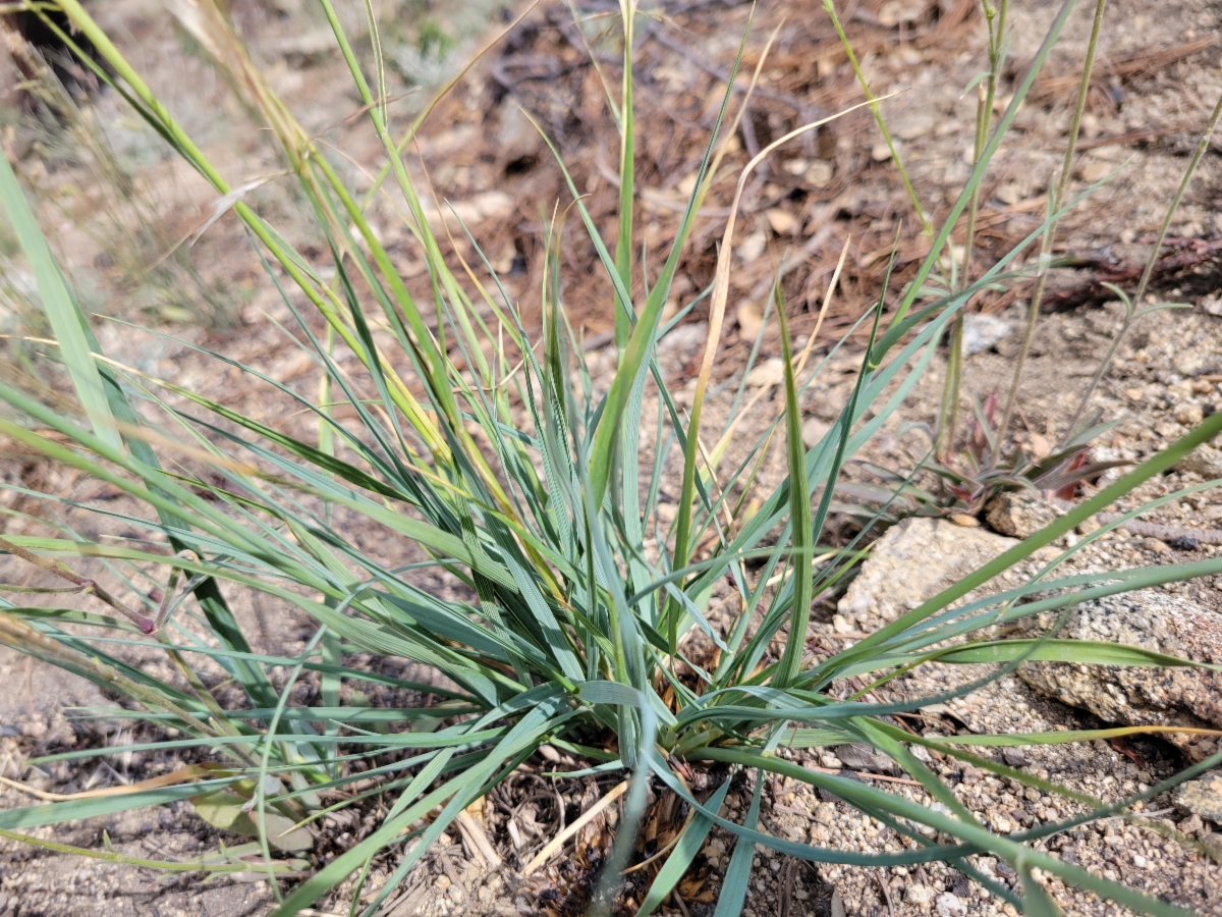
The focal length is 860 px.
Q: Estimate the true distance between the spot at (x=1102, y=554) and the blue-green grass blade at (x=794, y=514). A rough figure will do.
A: 21 cm
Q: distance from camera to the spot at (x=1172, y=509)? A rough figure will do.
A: 39 cm
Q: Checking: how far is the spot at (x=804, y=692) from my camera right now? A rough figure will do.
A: 28 cm
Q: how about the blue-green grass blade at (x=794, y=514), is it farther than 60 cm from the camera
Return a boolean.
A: false
